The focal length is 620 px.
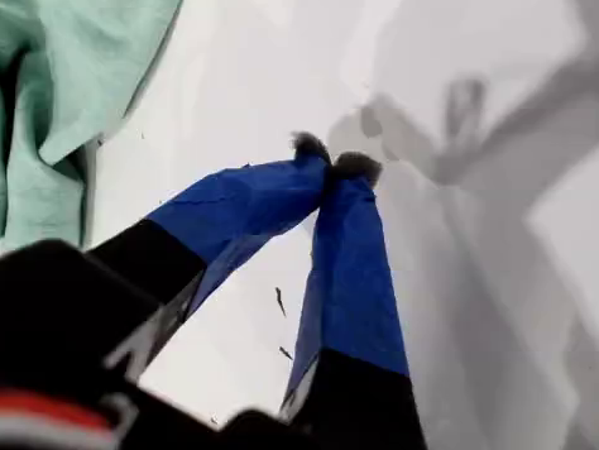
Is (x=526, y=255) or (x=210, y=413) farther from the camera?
(x=210, y=413)

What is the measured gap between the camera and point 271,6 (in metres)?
0.217

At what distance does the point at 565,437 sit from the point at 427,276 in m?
0.059

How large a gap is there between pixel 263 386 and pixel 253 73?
4.82 inches

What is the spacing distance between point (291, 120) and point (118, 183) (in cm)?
11.5

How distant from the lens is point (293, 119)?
21.8 centimetres

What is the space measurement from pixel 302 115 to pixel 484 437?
4.73 inches

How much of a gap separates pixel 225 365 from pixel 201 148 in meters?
0.092

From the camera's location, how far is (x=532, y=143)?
0.537 feet

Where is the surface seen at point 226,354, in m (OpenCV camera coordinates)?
(-0.031, 0.055, 0.262)

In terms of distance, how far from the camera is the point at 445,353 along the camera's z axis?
192 millimetres

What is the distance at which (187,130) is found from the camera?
25.7cm

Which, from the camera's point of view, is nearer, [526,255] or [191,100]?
[526,255]

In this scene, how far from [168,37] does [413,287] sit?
5.68 inches

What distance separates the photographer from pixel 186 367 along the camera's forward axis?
0.283 meters

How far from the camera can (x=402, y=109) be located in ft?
0.618

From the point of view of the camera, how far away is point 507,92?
0.166 m

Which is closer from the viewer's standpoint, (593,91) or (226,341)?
(593,91)

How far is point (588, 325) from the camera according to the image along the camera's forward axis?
0.530 feet

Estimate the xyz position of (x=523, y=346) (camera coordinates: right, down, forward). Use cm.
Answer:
(6.4, 3.5, 17.4)

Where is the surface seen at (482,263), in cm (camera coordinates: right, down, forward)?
(5.3, 1.1, 17.9)
